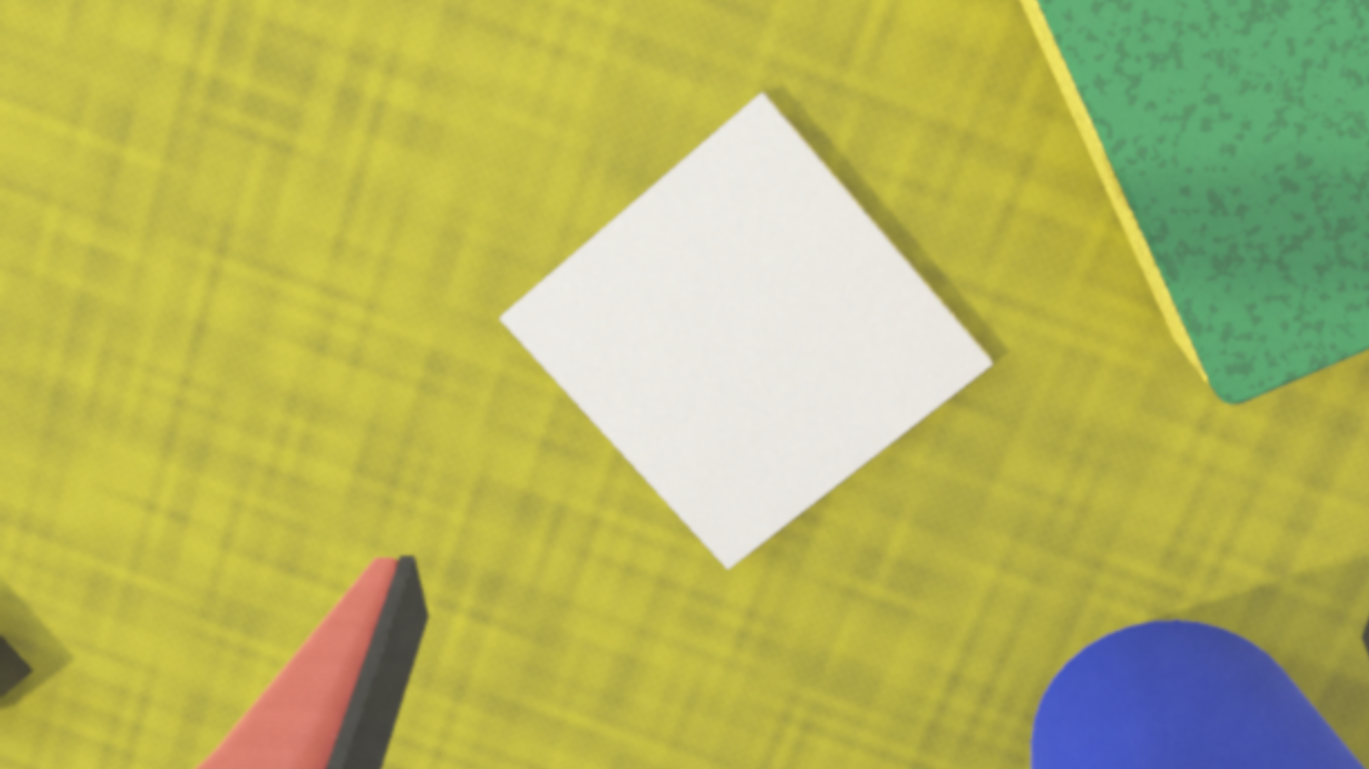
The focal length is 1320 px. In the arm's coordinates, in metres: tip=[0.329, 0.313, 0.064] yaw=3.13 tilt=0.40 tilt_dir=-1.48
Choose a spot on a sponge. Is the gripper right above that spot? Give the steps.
Sponge: at (1292, 3)
Spot straight below the gripper: (891, 321)
Offset right in the picture ≈ 0.057 m
Offset up in the picture ≈ 0.059 m
Picture right, in the arm's axes = (cos(yaw), sin(yaw)) = (cos(3.13), sin(3.13)) = (-1.000, 0.012)
Picture up, in the arm's axes = (-sin(yaw), cos(yaw)) = (-0.012, -1.000)
Move = offset right * picture right + offset up * picture up = 0.057 * (-1.000, 0.012) + 0.059 * (-0.012, -1.000) = (-0.058, -0.058) m
New position = tip + move = (0.329, 0.313) + (-0.058, -0.058) = (0.271, 0.255) m
Distance to move = sqrt((-0.058)^2 + (-0.058)^2) = 0.082 m
Lined up (within 0.02 m)? 0.082 >= 0.02, so no
